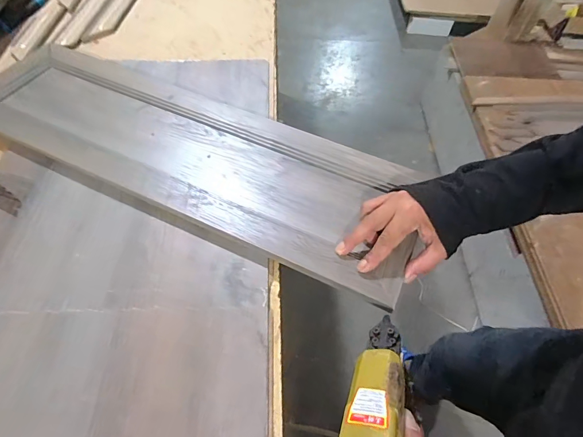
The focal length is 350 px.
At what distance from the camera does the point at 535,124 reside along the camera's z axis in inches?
50.06

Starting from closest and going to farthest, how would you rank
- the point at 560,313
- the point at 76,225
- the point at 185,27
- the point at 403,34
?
the point at 76,225 < the point at 185,27 < the point at 560,313 < the point at 403,34

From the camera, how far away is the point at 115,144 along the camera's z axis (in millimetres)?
489

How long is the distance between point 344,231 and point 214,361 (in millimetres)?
203

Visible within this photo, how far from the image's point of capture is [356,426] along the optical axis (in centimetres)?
25.2

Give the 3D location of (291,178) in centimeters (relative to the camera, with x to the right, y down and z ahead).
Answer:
(-0.1, -5.4, 46.8)

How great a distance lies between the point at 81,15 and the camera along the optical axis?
675 mm

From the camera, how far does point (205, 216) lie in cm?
41.8

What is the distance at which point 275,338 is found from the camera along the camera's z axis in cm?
36.7

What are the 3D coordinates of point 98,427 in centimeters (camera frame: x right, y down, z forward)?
(-17.6, 19.1, 31.9)

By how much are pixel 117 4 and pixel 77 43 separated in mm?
135

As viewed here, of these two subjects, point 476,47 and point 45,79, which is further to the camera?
point 476,47

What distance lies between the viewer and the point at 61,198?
1.448 feet

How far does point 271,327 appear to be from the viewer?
0.372 metres

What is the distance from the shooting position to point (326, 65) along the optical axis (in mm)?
1986

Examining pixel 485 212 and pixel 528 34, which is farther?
pixel 528 34

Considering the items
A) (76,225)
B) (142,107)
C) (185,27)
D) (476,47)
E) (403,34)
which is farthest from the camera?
(403,34)

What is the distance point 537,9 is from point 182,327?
7.048ft

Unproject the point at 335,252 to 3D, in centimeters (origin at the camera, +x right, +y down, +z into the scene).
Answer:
(5.0, 3.8, 39.6)

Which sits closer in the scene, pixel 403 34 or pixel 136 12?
pixel 136 12

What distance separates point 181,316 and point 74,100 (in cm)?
39.1

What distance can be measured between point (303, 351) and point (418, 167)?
39.40 inches

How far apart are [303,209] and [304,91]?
1574 millimetres
